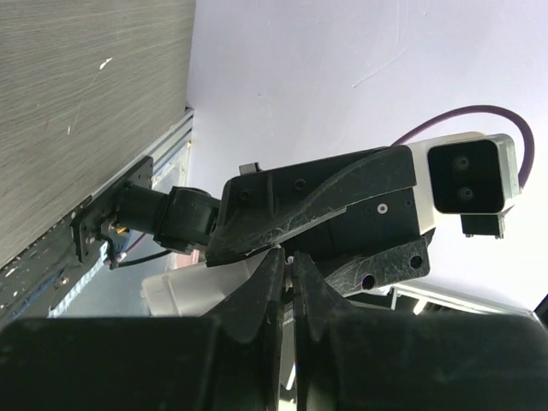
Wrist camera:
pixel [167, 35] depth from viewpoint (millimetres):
559
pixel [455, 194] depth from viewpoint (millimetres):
211
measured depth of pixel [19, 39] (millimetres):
294
